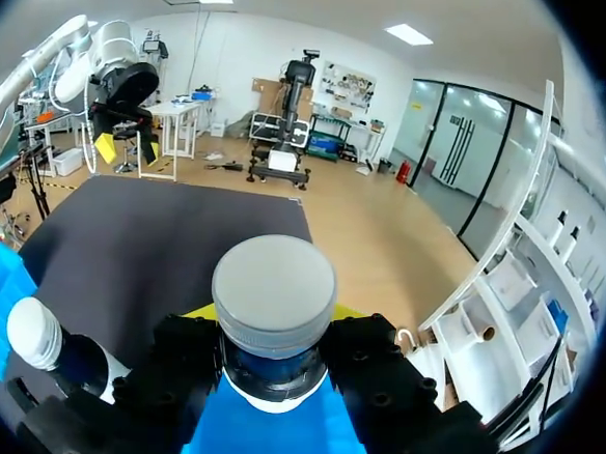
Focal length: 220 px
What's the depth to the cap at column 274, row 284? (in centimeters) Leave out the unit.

6.9

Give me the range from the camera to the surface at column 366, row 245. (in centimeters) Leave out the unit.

193.3

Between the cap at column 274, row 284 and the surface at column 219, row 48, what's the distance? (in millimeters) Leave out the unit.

4234

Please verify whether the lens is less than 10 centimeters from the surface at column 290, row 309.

yes

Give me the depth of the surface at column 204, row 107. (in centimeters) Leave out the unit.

300.8

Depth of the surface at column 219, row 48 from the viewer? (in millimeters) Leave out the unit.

2620

